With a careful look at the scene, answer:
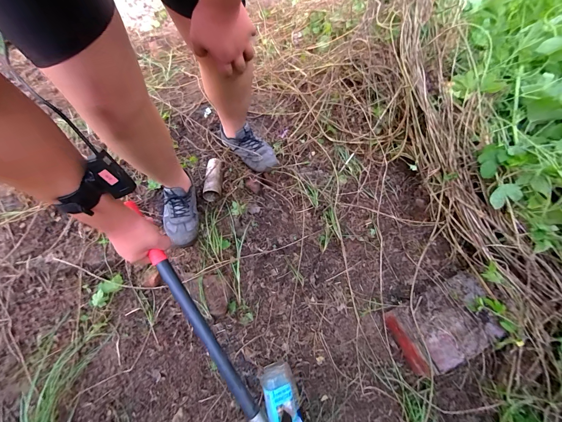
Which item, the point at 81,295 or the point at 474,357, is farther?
the point at 81,295

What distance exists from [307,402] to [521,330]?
20.20 inches

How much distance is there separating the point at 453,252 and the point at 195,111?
100.6 centimetres

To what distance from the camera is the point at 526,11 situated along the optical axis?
81.1 centimetres

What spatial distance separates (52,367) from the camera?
654 millimetres

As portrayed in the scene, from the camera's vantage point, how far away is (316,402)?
65.5 cm

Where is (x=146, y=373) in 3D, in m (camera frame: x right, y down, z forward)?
(-0.340, 0.408, 0.663)

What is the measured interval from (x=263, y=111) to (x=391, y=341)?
2.935 feet

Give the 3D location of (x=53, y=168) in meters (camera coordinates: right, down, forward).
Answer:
(-0.282, -0.053, 0.327)

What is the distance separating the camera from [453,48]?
72.9cm

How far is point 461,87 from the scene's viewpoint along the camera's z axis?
2.181 feet

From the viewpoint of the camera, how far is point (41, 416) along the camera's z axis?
0.582m

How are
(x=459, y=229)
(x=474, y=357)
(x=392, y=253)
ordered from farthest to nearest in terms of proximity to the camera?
(x=392, y=253) > (x=459, y=229) > (x=474, y=357)

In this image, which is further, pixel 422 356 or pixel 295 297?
pixel 295 297

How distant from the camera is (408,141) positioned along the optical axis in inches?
31.94

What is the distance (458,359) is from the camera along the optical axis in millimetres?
592

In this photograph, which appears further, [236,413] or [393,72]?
[393,72]

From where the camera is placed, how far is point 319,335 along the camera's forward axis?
713 millimetres

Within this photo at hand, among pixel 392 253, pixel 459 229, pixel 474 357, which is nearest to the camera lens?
pixel 474 357

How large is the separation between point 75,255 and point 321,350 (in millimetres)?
743

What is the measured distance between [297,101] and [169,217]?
2.105 feet

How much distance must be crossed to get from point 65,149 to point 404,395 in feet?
2.736

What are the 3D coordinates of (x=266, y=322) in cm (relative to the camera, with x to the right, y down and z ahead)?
(-4.0, 30.9, 73.3)
